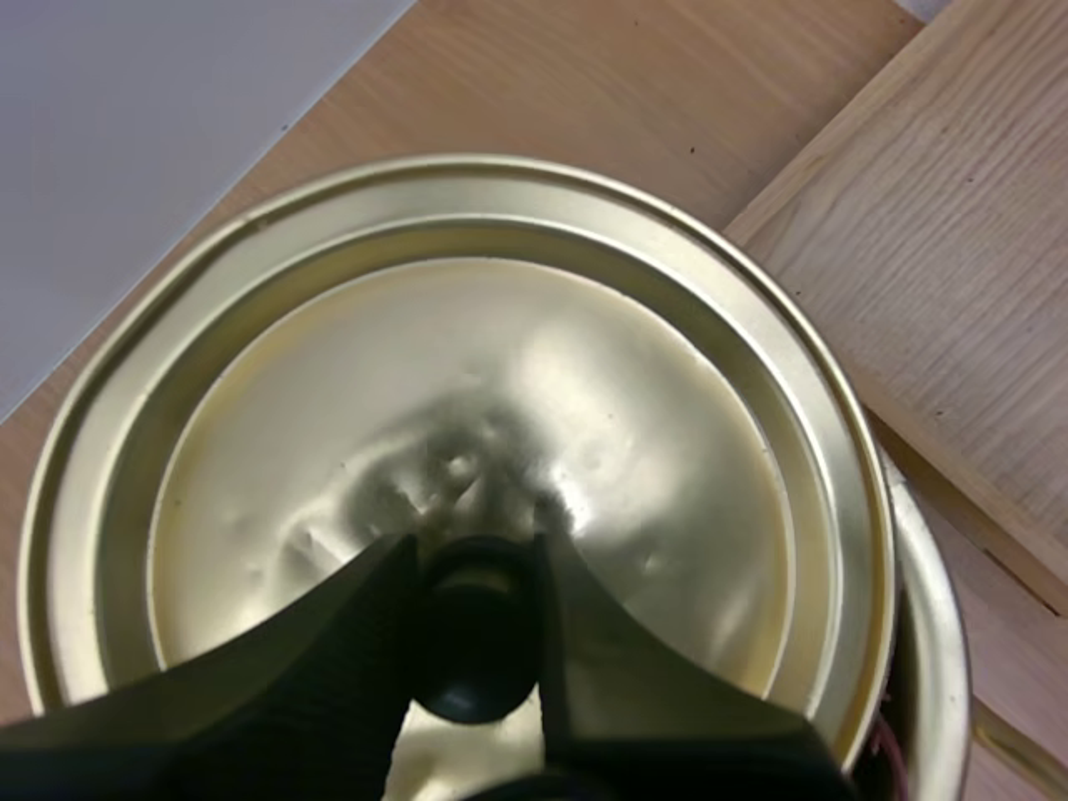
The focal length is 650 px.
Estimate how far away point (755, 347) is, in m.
0.133
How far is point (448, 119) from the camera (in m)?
0.241
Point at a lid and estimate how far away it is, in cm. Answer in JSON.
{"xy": [443, 349], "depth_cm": 14.0}
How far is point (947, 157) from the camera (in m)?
0.214
